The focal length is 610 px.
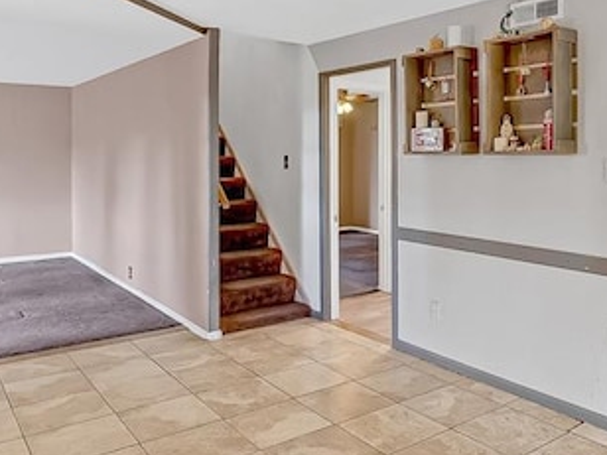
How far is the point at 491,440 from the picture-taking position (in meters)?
2.93

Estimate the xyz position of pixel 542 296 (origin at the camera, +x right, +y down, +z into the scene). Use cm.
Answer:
(133, 39, 324)

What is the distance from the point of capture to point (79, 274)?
7.67 meters

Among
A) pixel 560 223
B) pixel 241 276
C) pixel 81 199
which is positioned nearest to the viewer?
pixel 560 223

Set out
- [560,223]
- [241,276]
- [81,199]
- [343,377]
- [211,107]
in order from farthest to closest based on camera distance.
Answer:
[81,199] > [241,276] > [211,107] > [343,377] > [560,223]

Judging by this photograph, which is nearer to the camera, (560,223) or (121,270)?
(560,223)

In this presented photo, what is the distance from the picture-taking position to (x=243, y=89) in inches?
249

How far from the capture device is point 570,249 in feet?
10.0

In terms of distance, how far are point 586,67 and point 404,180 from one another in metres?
1.61

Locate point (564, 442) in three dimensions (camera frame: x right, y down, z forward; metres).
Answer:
(1.26, 1.05, 2.85)

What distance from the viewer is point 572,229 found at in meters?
3.04

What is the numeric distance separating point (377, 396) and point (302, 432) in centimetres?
57

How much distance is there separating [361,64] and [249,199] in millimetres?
2209

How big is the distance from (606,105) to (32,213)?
7.93 meters

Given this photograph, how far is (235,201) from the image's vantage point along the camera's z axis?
6303 mm

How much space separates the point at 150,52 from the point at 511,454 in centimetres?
457

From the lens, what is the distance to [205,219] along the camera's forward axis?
483cm

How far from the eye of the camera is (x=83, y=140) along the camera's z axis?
27.2 ft

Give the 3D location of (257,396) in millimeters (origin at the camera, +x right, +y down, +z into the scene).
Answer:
(-236, 968, 3729)

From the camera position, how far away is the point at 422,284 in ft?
13.6

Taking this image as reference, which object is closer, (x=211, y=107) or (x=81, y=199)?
(x=211, y=107)

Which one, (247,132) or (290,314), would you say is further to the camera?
(247,132)

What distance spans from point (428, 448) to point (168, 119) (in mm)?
3668
